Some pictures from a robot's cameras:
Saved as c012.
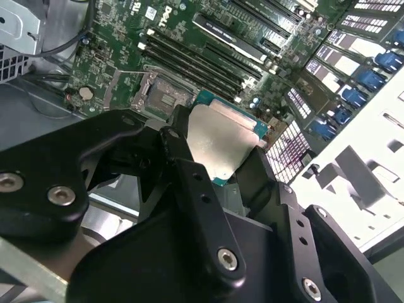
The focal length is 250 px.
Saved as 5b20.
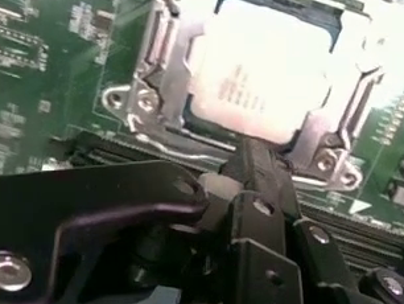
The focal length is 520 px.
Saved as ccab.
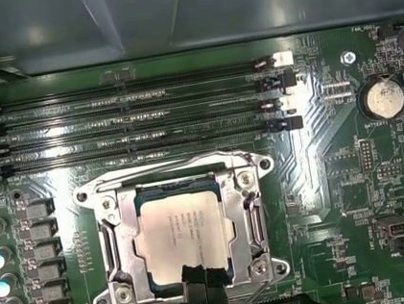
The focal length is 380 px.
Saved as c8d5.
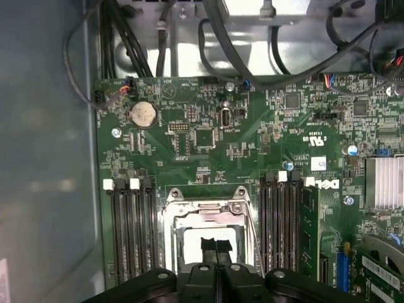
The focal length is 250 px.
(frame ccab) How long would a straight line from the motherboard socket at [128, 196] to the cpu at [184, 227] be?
Around 3.2 cm.

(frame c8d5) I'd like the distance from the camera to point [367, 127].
It's roughly 21.1 cm from the lens.

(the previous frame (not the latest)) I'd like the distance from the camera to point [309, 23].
Approximately 18.7 cm.

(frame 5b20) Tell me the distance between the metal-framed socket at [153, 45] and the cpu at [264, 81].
Looks like 4.1 cm.

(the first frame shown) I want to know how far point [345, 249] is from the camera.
Maybe 9.4 cm.

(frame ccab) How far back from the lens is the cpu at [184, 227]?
Estimated at 19.0 cm.

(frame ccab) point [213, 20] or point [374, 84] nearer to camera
The closer one is point [213, 20].

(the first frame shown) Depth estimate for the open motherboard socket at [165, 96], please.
It's roughly 37.3 cm from the lens.

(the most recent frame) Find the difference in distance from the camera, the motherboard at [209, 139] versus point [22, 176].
About 8.8 cm further away.

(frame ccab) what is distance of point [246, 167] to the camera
Roughly 19.4 cm.

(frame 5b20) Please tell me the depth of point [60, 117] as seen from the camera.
20.7 cm or so.

